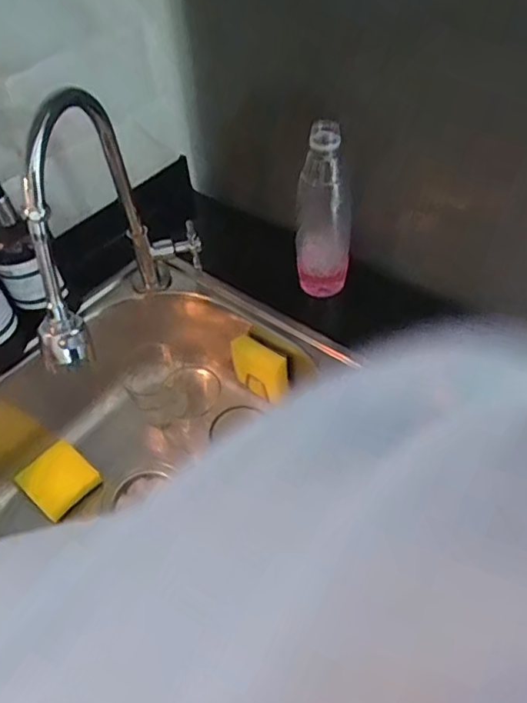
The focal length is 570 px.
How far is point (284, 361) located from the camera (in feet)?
2.231

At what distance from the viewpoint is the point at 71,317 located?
0.535 meters

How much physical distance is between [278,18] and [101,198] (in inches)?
12.85

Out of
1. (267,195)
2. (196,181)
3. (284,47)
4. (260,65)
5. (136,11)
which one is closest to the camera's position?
(284,47)

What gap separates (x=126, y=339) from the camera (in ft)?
2.414

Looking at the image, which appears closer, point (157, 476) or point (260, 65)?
point (260, 65)

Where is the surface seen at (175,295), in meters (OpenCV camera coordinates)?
(-0.114, -0.073, 0.740)

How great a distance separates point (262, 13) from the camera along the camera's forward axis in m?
0.534

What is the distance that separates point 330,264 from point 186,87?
1.009 feet

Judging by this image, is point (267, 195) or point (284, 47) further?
point (267, 195)

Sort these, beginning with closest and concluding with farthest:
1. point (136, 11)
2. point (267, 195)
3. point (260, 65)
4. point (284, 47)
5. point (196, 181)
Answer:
point (284, 47) < point (260, 65) < point (136, 11) < point (267, 195) < point (196, 181)

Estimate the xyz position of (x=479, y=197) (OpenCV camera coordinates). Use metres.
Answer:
(0.221, -0.158, 0.578)

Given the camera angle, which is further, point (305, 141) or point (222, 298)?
point (222, 298)

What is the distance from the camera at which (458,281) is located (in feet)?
2.468

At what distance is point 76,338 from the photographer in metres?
0.541

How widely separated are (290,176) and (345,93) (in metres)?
0.176

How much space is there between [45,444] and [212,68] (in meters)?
0.532

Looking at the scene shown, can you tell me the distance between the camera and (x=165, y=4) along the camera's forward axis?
2.184 feet

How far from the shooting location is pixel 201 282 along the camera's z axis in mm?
736

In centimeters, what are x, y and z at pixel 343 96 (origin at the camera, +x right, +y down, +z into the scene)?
(7.8, -24.7, 54.9)

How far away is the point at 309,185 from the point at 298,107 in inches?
3.26

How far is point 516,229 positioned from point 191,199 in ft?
1.560

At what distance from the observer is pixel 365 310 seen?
0.828 meters
